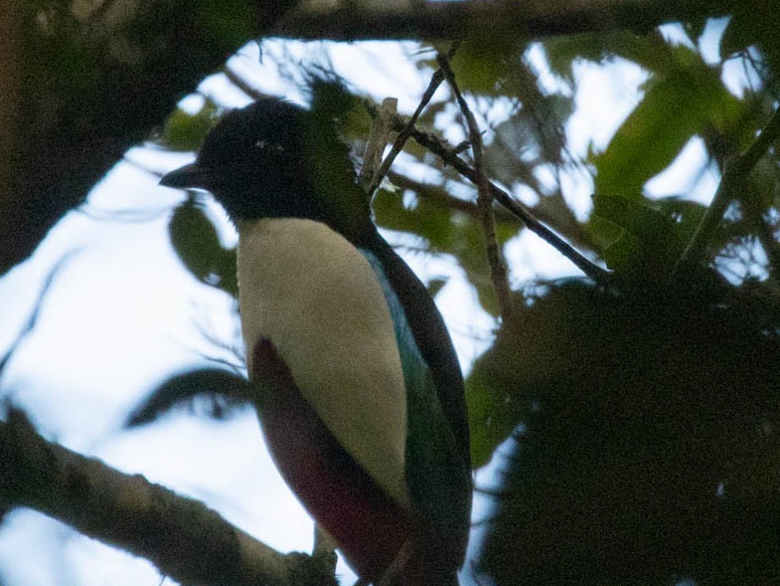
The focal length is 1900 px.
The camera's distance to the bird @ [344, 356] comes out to six hundred eleven millimetres.
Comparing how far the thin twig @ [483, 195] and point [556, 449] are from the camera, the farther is the thin twig @ [483, 195].
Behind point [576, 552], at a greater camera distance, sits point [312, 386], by two hundred seventy-six millimetres.
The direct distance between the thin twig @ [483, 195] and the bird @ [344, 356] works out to seventy millimetres.
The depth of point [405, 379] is six hundred thirty millimetres.
